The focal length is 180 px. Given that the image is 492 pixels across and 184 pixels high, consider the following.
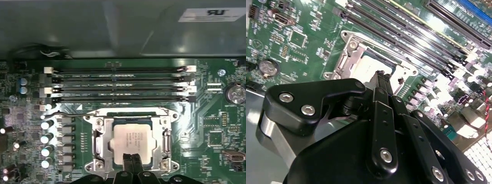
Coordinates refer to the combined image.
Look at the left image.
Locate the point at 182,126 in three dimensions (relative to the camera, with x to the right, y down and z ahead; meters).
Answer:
(0.065, 0.038, 0.196)

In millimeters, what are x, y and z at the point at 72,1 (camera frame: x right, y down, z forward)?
(-22, -39, 75)

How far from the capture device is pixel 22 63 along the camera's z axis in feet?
0.627

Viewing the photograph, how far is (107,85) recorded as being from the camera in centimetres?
19.2

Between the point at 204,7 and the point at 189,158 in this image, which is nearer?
the point at 204,7

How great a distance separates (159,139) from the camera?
0.189 metres

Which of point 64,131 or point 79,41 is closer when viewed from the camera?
point 79,41

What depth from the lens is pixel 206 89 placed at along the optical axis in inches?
7.71

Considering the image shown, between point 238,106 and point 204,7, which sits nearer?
point 204,7

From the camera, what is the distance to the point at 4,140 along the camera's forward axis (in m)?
0.188

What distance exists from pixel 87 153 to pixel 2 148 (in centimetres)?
8.9

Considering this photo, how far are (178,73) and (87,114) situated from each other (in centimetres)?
10.7

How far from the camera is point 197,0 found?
7.3 centimetres

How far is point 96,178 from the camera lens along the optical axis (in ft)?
0.342

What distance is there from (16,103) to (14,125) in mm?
25

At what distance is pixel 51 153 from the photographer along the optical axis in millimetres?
193

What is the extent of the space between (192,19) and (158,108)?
11.6 centimetres
